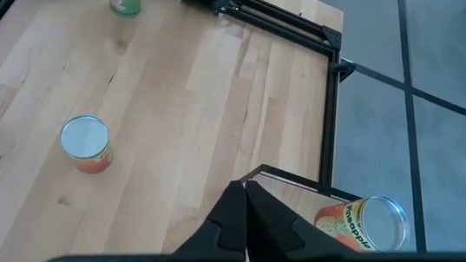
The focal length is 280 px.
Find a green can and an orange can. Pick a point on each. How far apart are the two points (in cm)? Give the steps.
Green can: pixel (127, 10), depth ≈ 61.0 cm
Orange can: pixel (85, 133), depth ≈ 42.1 cm
Gap in the image plane ≈ 27.6 cm
Depth gap = 61.0 − 42.1 = 18.9 cm
Distance = √(gap in the image plane² + depth gap²) = √(27.6² + 18.9²) = 33.5 cm
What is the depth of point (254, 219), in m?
0.080
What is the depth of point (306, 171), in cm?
61.6
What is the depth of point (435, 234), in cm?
169.1
